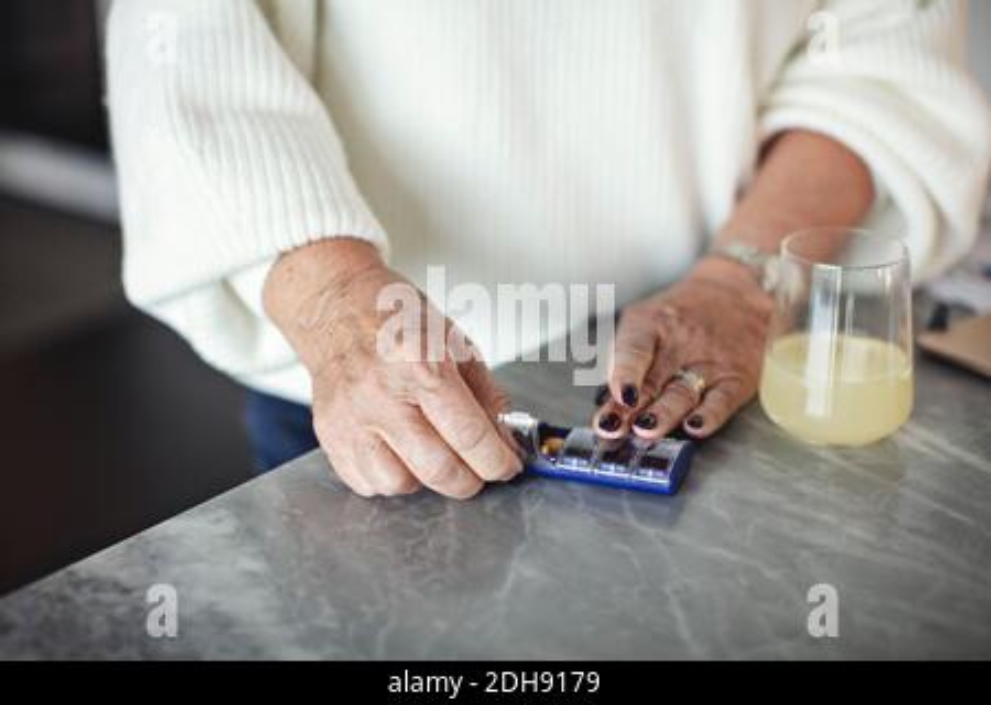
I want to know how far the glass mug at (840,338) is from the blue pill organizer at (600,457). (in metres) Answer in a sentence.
The glass mug at (840,338) and the blue pill organizer at (600,457) sit about 0.152 meters from each other.
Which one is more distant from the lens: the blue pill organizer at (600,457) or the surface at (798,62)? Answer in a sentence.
Comparing the surface at (798,62) and the blue pill organizer at (600,457), the more distant object is the surface at (798,62).
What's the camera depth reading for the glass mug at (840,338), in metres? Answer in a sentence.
Looking through the camera, the glass mug at (840,338) is about 1.080 meters away.
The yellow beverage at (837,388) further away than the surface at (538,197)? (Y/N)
N
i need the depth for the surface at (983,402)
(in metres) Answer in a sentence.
From the viewpoint of this photo, the surface at (983,402) is 1.159 meters away.
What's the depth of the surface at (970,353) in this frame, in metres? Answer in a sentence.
From the viewpoint of this photo, the surface at (970,353) is 1.201 meters away.
